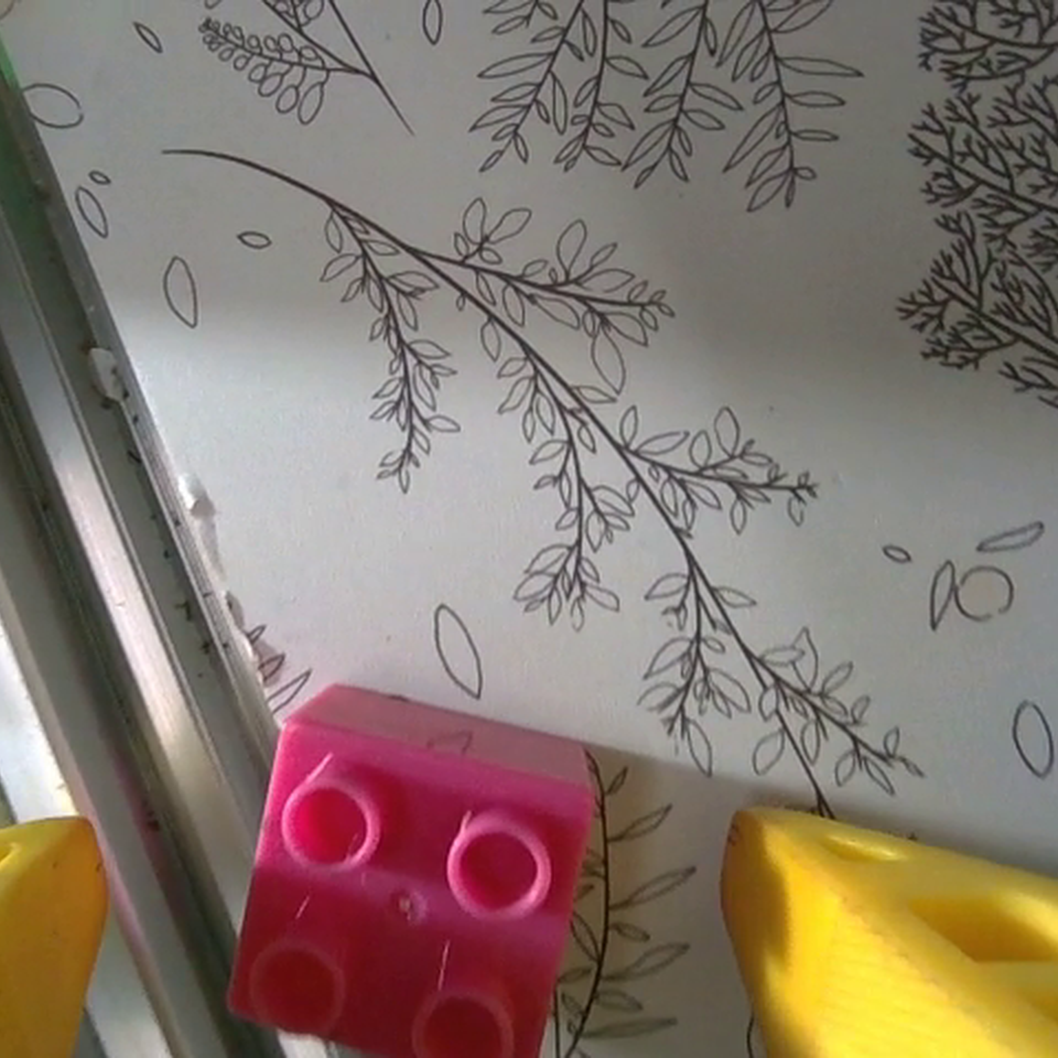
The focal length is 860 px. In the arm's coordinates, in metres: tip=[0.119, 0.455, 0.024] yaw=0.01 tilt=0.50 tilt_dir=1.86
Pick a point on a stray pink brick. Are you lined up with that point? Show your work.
Stray pink brick: at (419, 893)
Where the gripper would land: (414, 856)
Error right in the image ≈ 0.002 m
Error up in the image ≈ 0.000 m
Image right, in the arm's axes = (cos(yaw), sin(yaw)) = (cos(0.01), sin(0.01)) = (1.000, 0.010)
Image up, in the arm's axes = (-sin(yaw), cos(yaw)) = (-0.010, 1.000)
Move = error right × image right + error up × image up = 0.002 × (1.000, 0.010) + 0.000 × (-0.010, 1.000) = (0.002, 0.000) m
Target = tip + move = (0.119, 0.455) + (0.002, 0.000) = (0.121, 0.455) m
Distance to move = √(0.002² + 0.000²) = 0.002 m
Lined up (within 0.02 m)? 0.002 < 0.02, so yes
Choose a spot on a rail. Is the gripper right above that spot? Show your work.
Rail: at (67, 640)
Where the gripper would land: (414, 856)
Error right in the image ≈ -0.046 m
Error up in the image ≈ 0.022 m
Image right, in the arm's axes = (cos(yaw), sin(yaw)) = (cos(0.01), sin(0.01)) = (1.000, 0.010)
Image up, in the arm's axes = (-sin(yaw), cos(yaw)) = (-0.010, 1.000)
Move = error right × image right + error up × image up = -0.046 × (1.000, 0.010) + 0.022 × (-0.010, 1.000) = (-0.046, 0.022) m
Target = tip + move = (0.119, 0.455) + (-0.046, 0.022) = (0.073, 0.477) m
Distance to move = √((-0.046)² + 0.022²) = 0.051 m
Lined up (within 0.02 m)? 0.051 ≥ 0.02, so no
